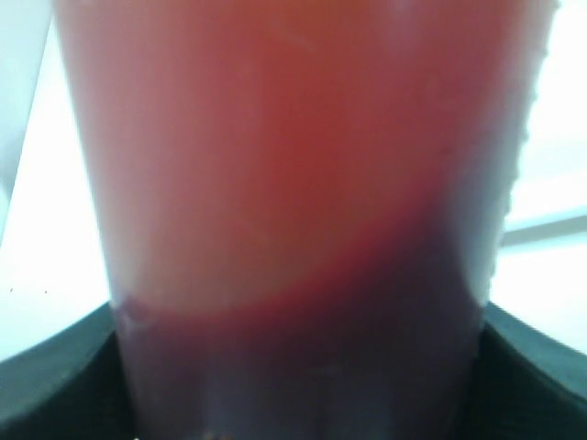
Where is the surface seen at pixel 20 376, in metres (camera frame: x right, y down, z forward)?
(-0.040, 0.026, 0.066)

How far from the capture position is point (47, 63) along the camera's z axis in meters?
0.450

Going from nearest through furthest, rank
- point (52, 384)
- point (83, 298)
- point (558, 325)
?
1. point (52, 384)
2. point (558, 325)
3. point (83, 298)

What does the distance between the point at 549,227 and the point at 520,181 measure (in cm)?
2.3

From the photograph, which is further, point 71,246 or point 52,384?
point 71,246

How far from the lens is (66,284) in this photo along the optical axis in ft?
1.120

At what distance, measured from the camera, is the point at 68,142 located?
0.393 meters

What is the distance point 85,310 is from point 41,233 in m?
0.096

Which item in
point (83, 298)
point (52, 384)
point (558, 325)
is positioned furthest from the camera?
point (83, 298)

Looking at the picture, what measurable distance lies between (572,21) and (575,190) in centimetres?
8.1

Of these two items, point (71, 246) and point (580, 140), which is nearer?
point (580, 140)

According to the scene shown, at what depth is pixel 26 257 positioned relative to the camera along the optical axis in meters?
0.377

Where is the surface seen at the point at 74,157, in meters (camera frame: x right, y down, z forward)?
(-0.182, -0.036, 0.382)

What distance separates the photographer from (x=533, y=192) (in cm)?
19.8

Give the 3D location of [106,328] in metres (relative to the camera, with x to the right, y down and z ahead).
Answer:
(-0.034, 0.024, 0.084)

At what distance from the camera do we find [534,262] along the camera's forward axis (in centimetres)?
19.3

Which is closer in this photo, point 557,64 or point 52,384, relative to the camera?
point 52,384

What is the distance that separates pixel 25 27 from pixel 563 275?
20.39 inches

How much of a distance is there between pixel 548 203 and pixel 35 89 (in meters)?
0.455

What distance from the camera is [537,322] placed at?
187mm

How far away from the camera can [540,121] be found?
20.5cm

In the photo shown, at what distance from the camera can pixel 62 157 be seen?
0.390 metres

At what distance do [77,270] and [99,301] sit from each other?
37mm
